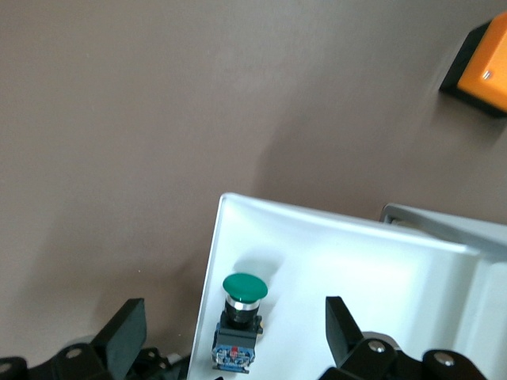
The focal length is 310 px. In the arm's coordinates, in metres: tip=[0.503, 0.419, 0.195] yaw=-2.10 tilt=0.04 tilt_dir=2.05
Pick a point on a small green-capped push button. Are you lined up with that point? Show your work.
Small green-capped push button: at (239, 317)
Where the gripper would land: (244, 242)
Offset right in the image ≈ -0.003 m
Offset up in the image ≈ -0.050 m
Image right, in the arm's axes = (cos(yaw), sin(yaw)) = (cos(-2.10), sin(-2.10)) = (-0.505, -0.863)
Image up, in the arm's axes = (-sin(yaw), cos(yaw)) = (0.863, -0.505)
Move = offset right × image right + offset up × image up = -0.003 × (-0.505, -0.863) + (-0.050) × (0.863, -0.505) = (-0.042, 0.028) m
New position = tip + move = (0.503, 0.419) + (-0.042, 0.028) = (0.461, 0.447) m
Length of the move = √((-0.042)² + 0.028²) = 0.050 m
Lined up (within 0.02 m)? 0.050 ≥ 0.02, so no
